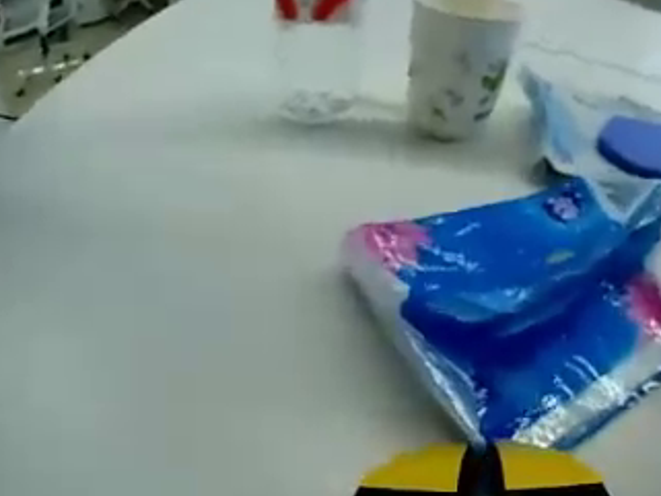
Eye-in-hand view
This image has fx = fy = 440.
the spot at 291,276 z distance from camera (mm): 179
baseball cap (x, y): no baseball cap in view
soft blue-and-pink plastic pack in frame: yes
